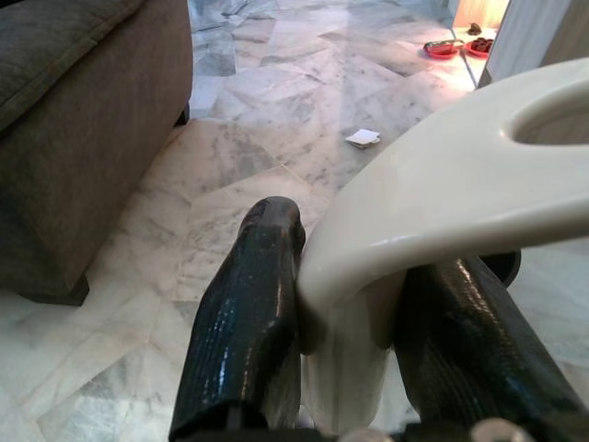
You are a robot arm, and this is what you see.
| deeper of the spot at (506, 44) and the spot at (44, 98) | the spot at (506, 44) |
| more distant of the spot at (123, 224) / the spot at (542, 166) | the spot at (123, 224) |
| camera-to-spot at (573, 31) distance | 100.6 cm |
| sensor-to-spot at (163, 347) distance | 80.2 cm |
| distance camera to the spot at (489, 279) | 6.8 cm |
| Euclidean the spot at (123, 224)–the spot at (573, 31) | 133.8 cm |
